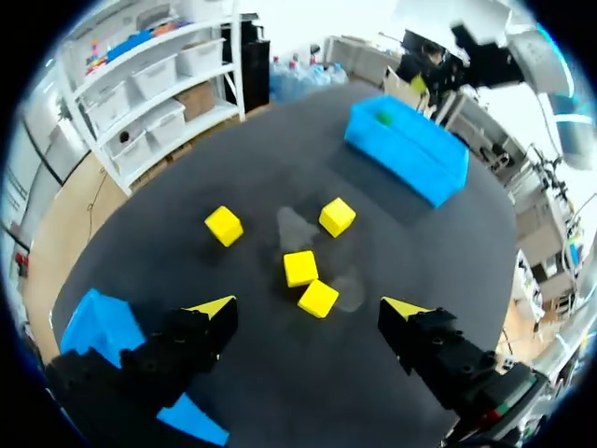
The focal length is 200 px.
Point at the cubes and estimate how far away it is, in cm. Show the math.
Position in the image: (300, 268)
Edge pixels: (297, 252), (303, 285)
Span in pixels = sqrt((303 - 297)^2 + (285 - 252)^2) = 34 px
Physical span: about 3.5 cm
Distance = focal length * physical span / span in pixels = 200 * 3.5 / 34 = 20.6 cm
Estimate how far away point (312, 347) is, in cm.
18.8
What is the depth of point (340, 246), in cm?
24.7
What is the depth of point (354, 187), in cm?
29.5
